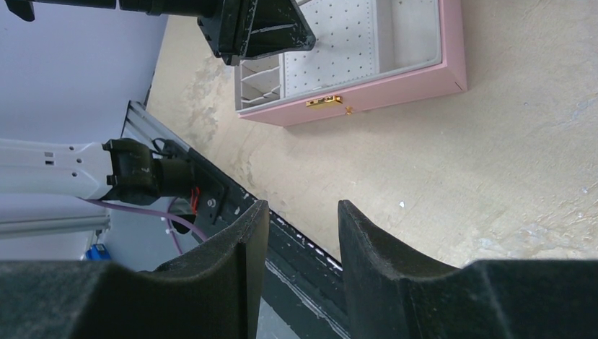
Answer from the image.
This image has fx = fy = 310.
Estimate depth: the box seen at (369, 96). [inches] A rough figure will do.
Close to 11in.
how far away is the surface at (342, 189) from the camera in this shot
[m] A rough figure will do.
0.36m or so.
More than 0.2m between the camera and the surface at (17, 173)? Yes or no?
yes
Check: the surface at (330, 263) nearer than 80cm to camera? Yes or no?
yes
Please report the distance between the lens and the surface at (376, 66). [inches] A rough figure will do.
Approximately 10in.
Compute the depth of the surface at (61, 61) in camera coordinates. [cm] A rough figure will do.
About 59cm from the camera.
